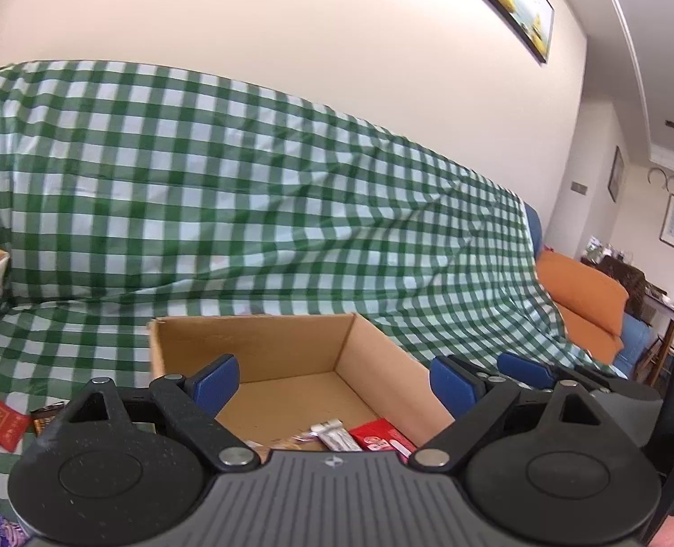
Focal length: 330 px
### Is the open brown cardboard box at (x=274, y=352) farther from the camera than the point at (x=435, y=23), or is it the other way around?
The point at (x=435, y=23).

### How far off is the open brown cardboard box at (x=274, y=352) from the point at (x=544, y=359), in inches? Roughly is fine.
About 32 in.

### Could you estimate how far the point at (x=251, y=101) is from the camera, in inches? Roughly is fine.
About 22 in.

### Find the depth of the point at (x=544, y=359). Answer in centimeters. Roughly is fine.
About 82 cm.

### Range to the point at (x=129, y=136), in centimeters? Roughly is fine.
About 43 cm.

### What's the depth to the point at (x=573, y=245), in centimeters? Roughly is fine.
About 252 cm.

